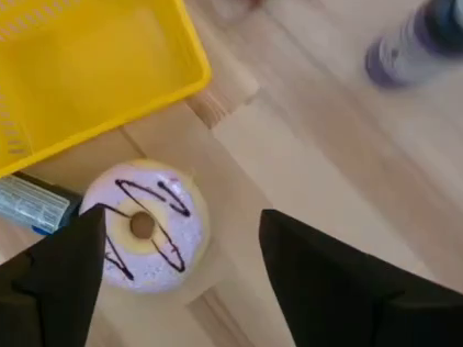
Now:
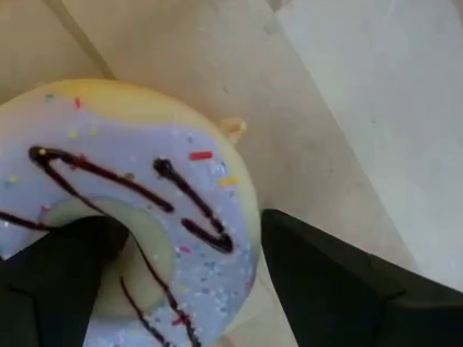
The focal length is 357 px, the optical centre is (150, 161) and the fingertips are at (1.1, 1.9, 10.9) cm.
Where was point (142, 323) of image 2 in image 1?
[159, 253]
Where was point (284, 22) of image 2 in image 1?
[214, 133]
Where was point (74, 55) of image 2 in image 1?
[131, 152]
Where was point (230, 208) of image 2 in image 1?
[187, 199]
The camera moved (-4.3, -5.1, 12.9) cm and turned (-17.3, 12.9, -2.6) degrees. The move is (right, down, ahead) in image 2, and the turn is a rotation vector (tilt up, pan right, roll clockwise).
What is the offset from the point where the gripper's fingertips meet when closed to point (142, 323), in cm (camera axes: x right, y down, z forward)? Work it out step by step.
Match in image 1: (159, 253)
Lens distortion: small
Without the rotation = (159, 253) rotated by (17.3, -12.9, 2.6) degrees = (76, 142)
Shift in y = 142 - 323 = -181 px
Pixels from centre = 142 - 161 = -19 px
Depth = (focal length * move down - pixels from centre * move ahead) / shift = (357 * (-5.1) - (-19) * 12.9) / (-181) = (-1820.7 - (-245.1)) / (-181) = -1575.6 / (-181) = 8.7 cm
Right of the camera = (x - centre x) * depth / focal length = (142 - 150) * 8.7 / 357 = -0.2 cm
Down from the camera = (y - centre y) * depth / focal length = (323 - 161) * 8.7 / 357 = 3.9 cm
From the fingertips = (right, down, depth) - fingertips = (-0.2, 3.9, 8.7) - (1.1, 1.9, 10.9) = (-1.3, 2.0, -2.2) cm
Between the fingers? maybe
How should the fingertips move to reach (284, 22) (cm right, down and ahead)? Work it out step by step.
Match in image 1: (214, 133)
Lens distortion: small
Without the rotation = (214, 133) rotated by (17.3, -12.9, 2.6) degrees = (138, 21)
Shift in x = 138 - 284 = -146 px
Pixels from centre = 138 - 150 = -12 px
Depth = (focal length * move right - pixels from centre * move ahead) / shift = (357 * (-4.3) - (-12) * 12.9) / (-146) = (-1535.1 - (-154.8)) / (-146) = -1380.3 / (-146) = 9.5 cm
Right of the camera = (x - centre x) * depth / focal length = (284 - 150) * 9.5 / 357 = 3.6 cm
Down from the camera = (y - centre y) * depth / focal length = (22 - 161) * 9.5 / 357 = -3.7 cm
From the fingertips = (right, down, depth) - fingertips = (3.6, -3.7, 9.5) - (1.1, 1.9, 10.9) = (2.5, -5.6, -1.4) cm
Between the fingers? no
